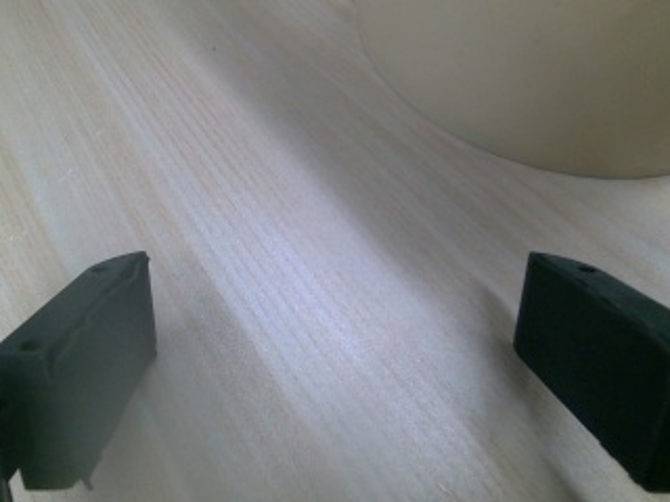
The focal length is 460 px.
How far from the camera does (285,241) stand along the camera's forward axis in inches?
4.51

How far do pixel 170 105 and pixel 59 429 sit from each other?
0.341 feet

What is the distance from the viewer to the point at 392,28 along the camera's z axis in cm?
13.2

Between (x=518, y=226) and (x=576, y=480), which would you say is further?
(x=518, y=226)

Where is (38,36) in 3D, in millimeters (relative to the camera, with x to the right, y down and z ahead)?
(-101, -74, 146)

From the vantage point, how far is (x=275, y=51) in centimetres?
14.9

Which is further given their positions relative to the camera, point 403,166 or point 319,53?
point 319,53

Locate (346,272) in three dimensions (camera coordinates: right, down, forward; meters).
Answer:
(0.003, 0.005, 0.112)

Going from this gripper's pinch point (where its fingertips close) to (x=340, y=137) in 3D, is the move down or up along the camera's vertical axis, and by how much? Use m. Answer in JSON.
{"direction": "up", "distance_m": 0.041}

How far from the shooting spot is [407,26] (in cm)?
12.5

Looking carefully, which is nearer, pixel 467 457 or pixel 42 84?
pixel 467 457

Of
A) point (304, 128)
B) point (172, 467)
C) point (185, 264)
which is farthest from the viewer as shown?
point (304, 128)

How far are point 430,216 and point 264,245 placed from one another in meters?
0.044

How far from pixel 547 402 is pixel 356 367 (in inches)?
1.61

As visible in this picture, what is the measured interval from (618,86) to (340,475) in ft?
0.335

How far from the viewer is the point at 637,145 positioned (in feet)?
0.392

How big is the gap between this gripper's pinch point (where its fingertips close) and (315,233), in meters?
0.014

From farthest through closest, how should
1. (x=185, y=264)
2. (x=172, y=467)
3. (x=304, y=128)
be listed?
1. (x=304, y=128)
2. (x=185, y=264)
3. (x=172, y=467)

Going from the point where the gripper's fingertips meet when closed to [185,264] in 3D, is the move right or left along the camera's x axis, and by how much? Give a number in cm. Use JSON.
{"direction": "left", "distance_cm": 3.6}

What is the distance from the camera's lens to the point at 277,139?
0.130 m

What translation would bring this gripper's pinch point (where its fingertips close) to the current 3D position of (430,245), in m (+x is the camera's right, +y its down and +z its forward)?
(0.025, -0.010, 0.004)

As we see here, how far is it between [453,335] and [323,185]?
0.051 m

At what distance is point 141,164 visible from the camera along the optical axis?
0.123 metres

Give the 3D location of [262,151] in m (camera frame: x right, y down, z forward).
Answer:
(-0.021, -0.028, 0.128)

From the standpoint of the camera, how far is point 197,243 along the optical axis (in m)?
0.112

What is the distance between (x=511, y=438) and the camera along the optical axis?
9.6 centimetres
